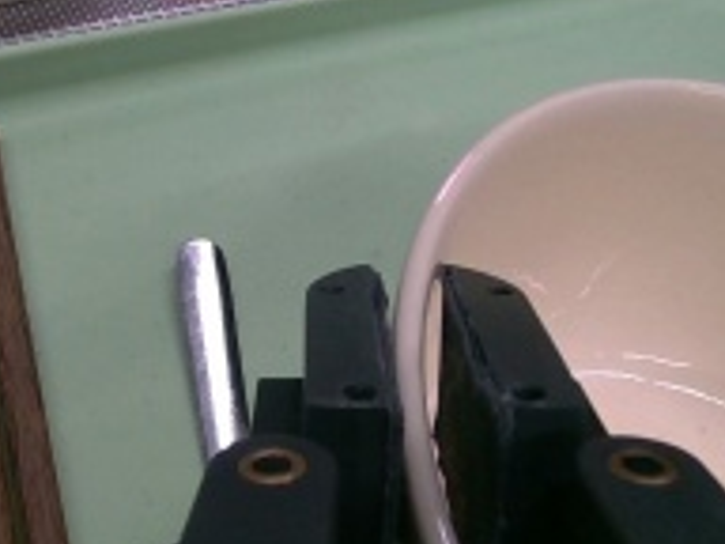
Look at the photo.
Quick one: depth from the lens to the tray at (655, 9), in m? Approx. 0.267 metres.
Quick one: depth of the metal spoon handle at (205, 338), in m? Approx. 0.150 metres.
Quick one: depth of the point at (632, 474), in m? Approx. 0.069 metres.
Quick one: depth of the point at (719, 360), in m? Approx. 0.175 metres.
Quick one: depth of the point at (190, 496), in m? Approx. 0.135 metres.
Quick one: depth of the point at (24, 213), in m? Approx. 0.155 metres.
